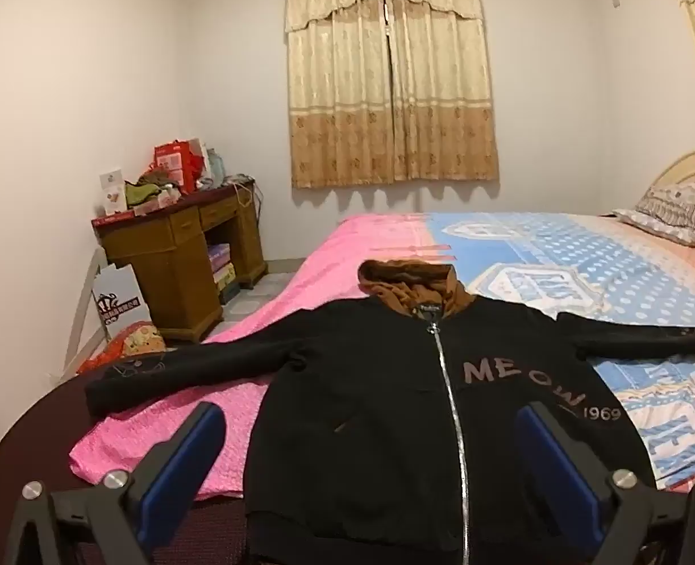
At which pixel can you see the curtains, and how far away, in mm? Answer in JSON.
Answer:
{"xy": [389, 83], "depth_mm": 2036}

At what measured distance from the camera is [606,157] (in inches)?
74.48

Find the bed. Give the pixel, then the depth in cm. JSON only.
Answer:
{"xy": [662, 271], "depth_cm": 71.9}

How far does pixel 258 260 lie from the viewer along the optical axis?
2.500m

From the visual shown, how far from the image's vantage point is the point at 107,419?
1.294 feet

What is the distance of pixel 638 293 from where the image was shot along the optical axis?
620mm

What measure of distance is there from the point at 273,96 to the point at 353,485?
2497 millimetres

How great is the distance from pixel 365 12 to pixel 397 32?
10.92 inches

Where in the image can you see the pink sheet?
[173, 424]

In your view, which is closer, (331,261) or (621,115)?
(331,261)

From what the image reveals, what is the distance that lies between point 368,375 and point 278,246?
2.248 metres

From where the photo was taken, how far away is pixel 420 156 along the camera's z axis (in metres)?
2.156

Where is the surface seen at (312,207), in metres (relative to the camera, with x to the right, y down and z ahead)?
(-0.251, -0.541, 2.450)

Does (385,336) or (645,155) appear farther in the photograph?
(645,155)

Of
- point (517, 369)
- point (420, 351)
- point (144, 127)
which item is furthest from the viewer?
point (144, 127)

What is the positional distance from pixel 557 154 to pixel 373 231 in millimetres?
1678

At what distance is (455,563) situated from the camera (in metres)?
0.228

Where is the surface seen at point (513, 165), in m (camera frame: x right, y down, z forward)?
(1.118, -0.817, 2.086)

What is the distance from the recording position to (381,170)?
2235 mm

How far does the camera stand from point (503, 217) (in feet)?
4.711

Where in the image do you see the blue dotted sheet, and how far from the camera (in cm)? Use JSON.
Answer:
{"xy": [633, 260], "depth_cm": 82.0}
